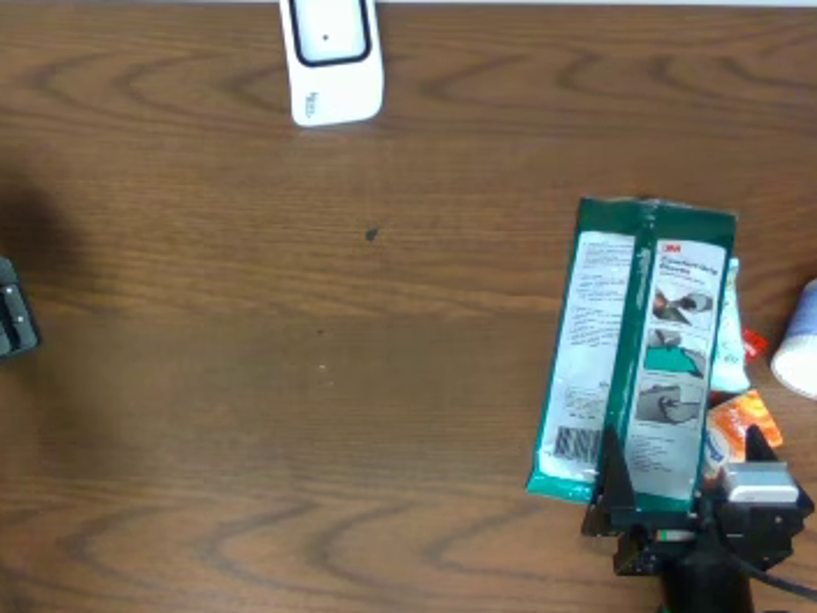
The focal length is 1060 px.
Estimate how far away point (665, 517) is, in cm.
70.0
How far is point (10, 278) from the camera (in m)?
0.739
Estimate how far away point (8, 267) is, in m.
0.739
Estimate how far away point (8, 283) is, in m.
0.740
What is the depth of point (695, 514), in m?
0.700
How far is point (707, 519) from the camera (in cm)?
69.9
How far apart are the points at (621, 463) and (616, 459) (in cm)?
0.5
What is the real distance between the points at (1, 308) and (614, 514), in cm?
44.0
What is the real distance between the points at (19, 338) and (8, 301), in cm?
2.7
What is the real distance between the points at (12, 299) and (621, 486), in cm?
43.6
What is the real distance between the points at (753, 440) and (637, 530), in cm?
12.1
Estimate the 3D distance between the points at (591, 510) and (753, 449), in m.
0.121
